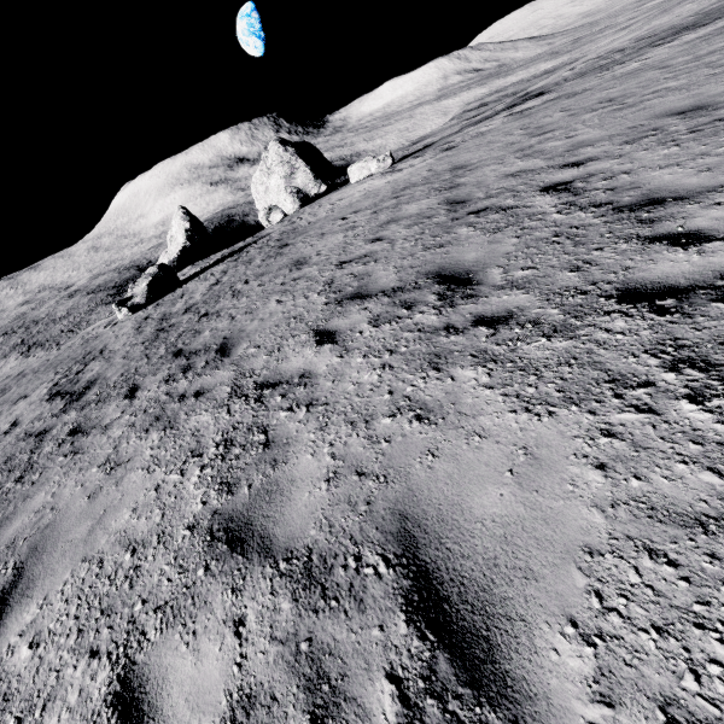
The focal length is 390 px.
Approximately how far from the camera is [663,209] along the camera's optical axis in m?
4.45

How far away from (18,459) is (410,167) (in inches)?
659

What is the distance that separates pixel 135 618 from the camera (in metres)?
2.80

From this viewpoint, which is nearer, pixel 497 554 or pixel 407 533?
pixel 497 554

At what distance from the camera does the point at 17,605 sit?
345cm

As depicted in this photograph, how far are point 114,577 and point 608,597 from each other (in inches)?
140

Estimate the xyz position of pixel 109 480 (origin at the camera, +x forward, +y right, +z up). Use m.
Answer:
(4.61, -3.02, -1.41)

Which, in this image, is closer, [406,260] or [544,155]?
[406,260]

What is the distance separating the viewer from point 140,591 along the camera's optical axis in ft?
9.77

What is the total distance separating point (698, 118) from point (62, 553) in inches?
416

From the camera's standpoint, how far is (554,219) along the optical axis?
5.52m

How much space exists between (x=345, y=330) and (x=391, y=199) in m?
8.17

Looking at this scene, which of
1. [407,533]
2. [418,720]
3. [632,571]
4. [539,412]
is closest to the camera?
[418,720]

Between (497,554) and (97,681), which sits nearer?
(497,554)

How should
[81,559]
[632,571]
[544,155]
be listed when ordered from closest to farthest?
1. [632,571]
2. [81,559]
3. [544,155]

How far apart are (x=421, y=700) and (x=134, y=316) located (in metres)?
17.4

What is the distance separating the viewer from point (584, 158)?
7098 mm

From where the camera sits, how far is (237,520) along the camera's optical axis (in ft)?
10.4

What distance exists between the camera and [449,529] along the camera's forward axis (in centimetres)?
238

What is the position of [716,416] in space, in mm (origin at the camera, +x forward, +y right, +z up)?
(2280, 2065, -317)

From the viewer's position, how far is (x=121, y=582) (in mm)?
3143

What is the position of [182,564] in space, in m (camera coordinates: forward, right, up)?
(3.02, -1.39, -1.56)

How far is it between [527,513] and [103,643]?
9.93 feet
